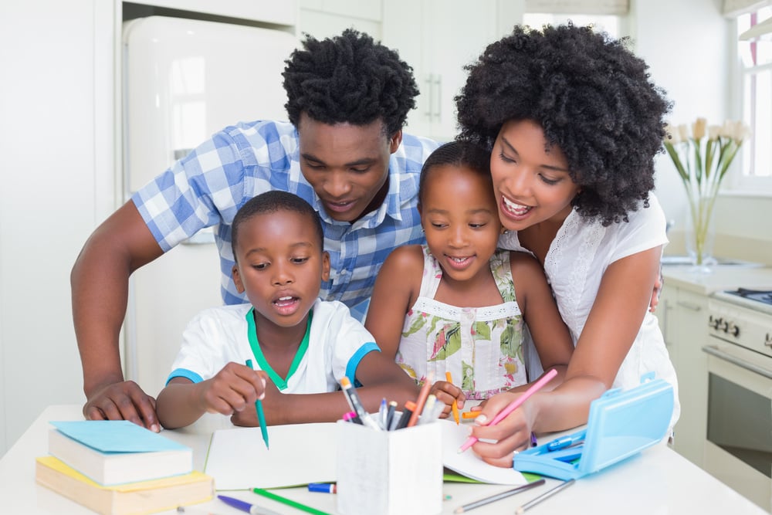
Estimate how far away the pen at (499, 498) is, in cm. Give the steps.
Edge pixels: (454, 512), (545, 480)
Real span parallel to the image plane ≈ 10.3 cm
Span in the image = √((545 − 454)² + (512 − 480)²) = 96 px
Focal length ≈ 770 px
Distance from the camera = focal length × real span ÷ span in the image = 770 × 10.3 ÷ 96 = 82.6 cm
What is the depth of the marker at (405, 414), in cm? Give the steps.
Edge pixels: (412, 401), (400, 429)
Real span parallel to the image plane ≈ 3.0 cm
Span in the image = √((412 − 400)² + (429 − 401)²) = 30 px
Distance from the camera = focal length × real span ÷ span in the image = 770 × 3.0 ÷ 30 = 77.0 cm
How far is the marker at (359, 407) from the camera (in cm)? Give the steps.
Edge pixels: (342, 377), (377, 430)
Real span parallel to the image plane ≈ 6.4 cm
Span in the image = √((377 − 342)² + (430 − 377)²) = 64 px
Distance from the camera = focal length × real span ÷ span in the image = 770 × 6.4 ÷ 64 = 77.0 cm
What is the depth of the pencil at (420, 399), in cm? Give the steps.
Edge pixels: (430, 377), (412, 426)
Real span parallel to the image plane ≈ 5.4 cm
Span in the image = √((430 − 412)² + (426 − 377)²) = 52 px
Distance from the camera = focal length × real span ÷ span in the image = 770 × 5.4 ÷ 52 = 80.0 cm
